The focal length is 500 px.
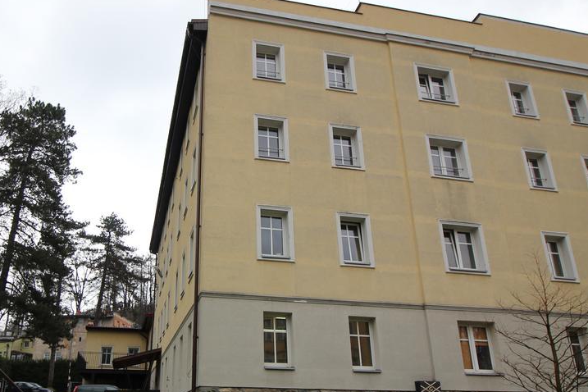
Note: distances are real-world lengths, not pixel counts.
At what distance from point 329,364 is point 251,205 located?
5861 mm

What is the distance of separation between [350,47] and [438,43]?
3979 mm

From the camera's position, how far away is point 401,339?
17.1 metres

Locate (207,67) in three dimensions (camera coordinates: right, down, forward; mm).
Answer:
(-3308, -4758, 19262)

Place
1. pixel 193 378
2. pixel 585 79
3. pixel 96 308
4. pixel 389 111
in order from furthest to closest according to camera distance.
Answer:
1. pixel 96 308
2. pixel 585 79
3. pixel 389 111
4. pixel 193 378

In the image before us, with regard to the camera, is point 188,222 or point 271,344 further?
point 188,222

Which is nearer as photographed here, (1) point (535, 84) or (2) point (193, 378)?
(2) point (193, 378)

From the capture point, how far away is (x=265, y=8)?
69.5ft

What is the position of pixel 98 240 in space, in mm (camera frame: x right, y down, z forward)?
(-20059, 4523, 49290)

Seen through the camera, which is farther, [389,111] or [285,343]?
[389,111]

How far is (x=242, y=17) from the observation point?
813 inches

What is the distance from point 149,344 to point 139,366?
82.5 inches

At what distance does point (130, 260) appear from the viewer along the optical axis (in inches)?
1991

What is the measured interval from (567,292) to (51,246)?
2510 cm

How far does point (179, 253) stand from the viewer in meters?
22.7

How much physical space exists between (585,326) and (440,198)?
650 centimetres

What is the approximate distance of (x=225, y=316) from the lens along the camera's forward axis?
1544 cm

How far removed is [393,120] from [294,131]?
13.8 feet

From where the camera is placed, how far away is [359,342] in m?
16.8

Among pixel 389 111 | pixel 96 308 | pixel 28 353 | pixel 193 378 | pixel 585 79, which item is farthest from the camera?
pixel 28 353

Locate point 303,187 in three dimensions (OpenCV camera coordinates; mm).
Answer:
(239, -259, 18299)

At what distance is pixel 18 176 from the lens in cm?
2554

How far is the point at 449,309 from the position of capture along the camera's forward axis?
1809 cm
